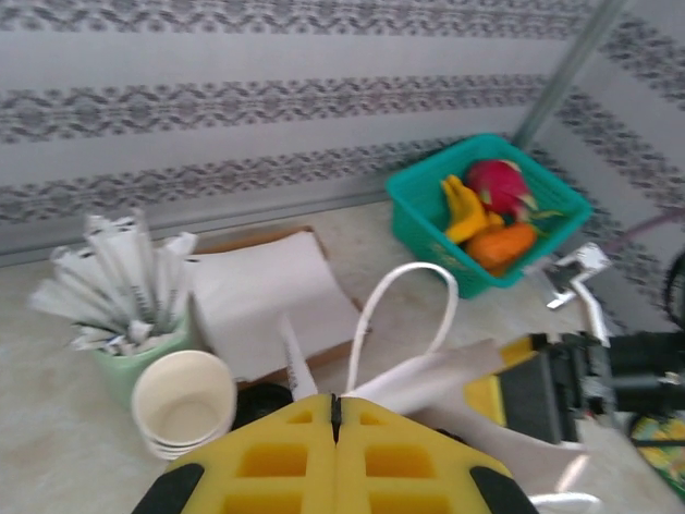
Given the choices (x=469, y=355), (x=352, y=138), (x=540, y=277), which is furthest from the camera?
(x=352, y=138)

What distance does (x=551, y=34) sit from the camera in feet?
2.48

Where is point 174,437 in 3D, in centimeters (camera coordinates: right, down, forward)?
(-18.1, 19.4, 45.2)

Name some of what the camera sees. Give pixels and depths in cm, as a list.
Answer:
- slanting metal post [564, 74]: 82.8 cm
- pale grey wall [265, 85]: 59.5 cm

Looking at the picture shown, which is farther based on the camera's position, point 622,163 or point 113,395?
point 622,163

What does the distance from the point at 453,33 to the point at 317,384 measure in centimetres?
56.6

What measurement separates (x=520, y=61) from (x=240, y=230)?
583mm

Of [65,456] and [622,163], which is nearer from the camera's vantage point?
[65,456]

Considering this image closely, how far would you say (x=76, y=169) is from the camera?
1.854ft

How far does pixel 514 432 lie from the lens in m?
0.31

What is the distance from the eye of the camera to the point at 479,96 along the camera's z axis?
803mm

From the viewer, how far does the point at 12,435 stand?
0.46 m

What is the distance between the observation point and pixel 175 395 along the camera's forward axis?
0.45 m

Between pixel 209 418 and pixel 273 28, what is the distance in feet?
1.57

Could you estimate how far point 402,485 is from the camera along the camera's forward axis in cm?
6.0

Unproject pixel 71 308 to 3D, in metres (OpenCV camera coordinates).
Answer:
(-0.239, 0.046, 0.368)

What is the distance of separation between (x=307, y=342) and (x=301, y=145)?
0.33 metres

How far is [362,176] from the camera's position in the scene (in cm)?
83.9
